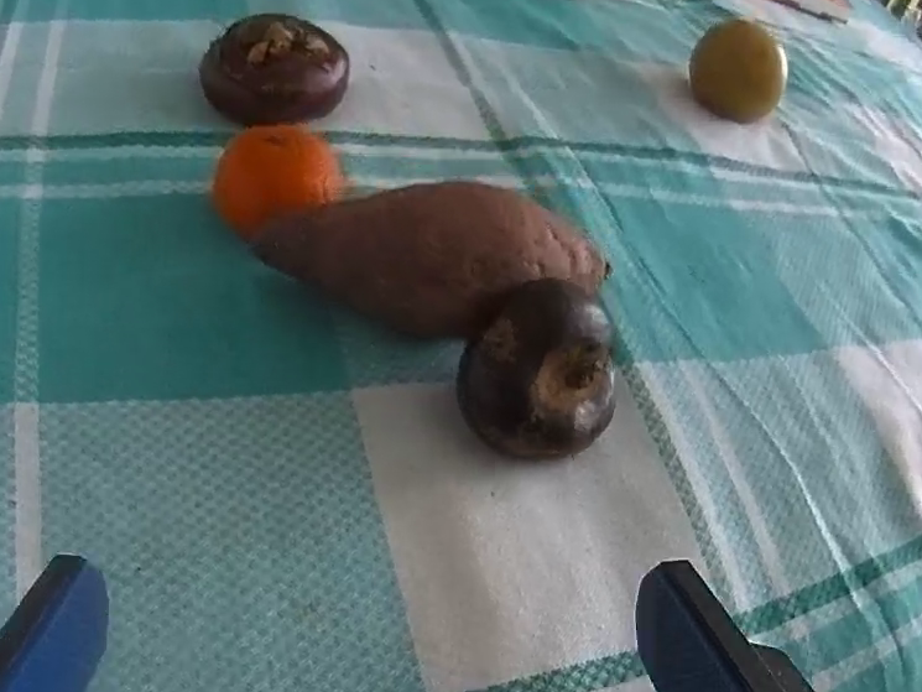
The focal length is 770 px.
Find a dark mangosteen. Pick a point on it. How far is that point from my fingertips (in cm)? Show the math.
Where the fingertips would meet: at (364, 559), depth ~ 13.1 cm
Dark mangosteen: at (538, 368), depth ~ 16.7 cm
Forward = object depth - fingertip depth = 16.7 - 13.1 = 3.6 cm
Right of the fingertips ~ 3.9 cm
Down from the fingertips ~ -3.3 cm
Distance = sqrt(forward**2 + right**2 + down**2) = sqrt(3.6**2 + 3.9**2 + (-3.3)**2) = 6.2 cm
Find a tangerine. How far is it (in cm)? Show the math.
Position in the image: (279, 176)
Opposite edges: (212, 201), (330, 146)
Span in pixels = sqrt((330 - 212)**2 + (201 - 146)**2) = 130 px
Physical span ~ 3.5 cm
Distance from the camera = focal length * physical span / span in pixels = 770 * 3.5 / 130 = 20.7 cm
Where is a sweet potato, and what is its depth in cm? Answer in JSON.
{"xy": [439, 256], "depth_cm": 17.6}
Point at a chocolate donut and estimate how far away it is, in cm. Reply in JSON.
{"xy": [275, 71], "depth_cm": 22.5}
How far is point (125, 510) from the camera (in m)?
0.15
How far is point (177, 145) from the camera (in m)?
0.23
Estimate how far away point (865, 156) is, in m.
0.35
